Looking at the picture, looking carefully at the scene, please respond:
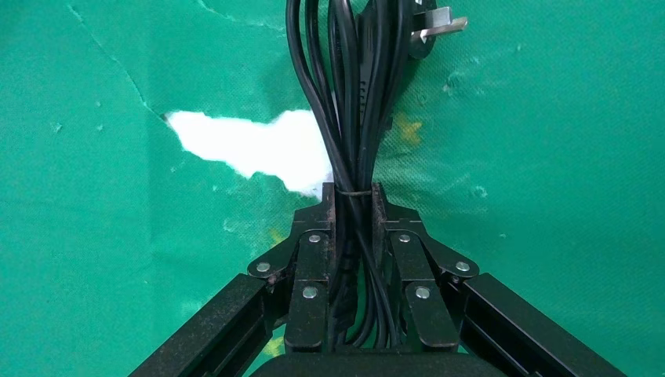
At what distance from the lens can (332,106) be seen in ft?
0.427

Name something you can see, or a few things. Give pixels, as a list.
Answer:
- power cord (349,118)
